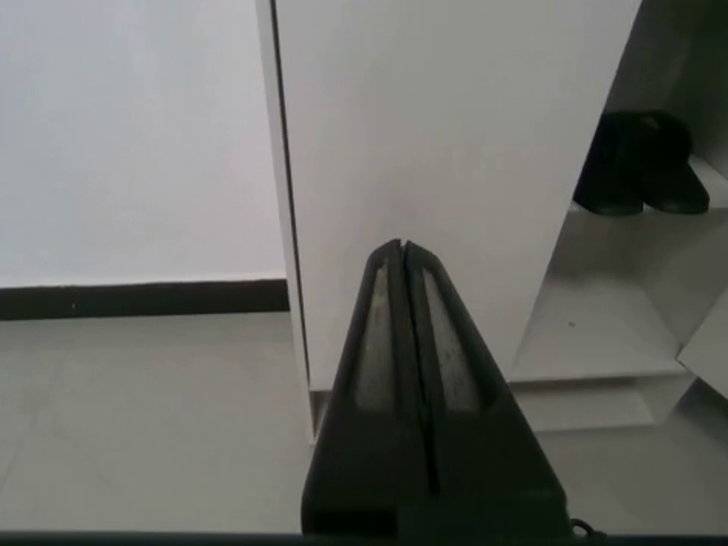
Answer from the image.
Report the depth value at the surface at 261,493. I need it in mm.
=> 698
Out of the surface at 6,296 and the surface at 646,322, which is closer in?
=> surface at 646,322
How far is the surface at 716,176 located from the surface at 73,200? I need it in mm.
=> 905
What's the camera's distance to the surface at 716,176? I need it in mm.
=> 621
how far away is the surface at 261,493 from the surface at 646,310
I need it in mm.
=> 642
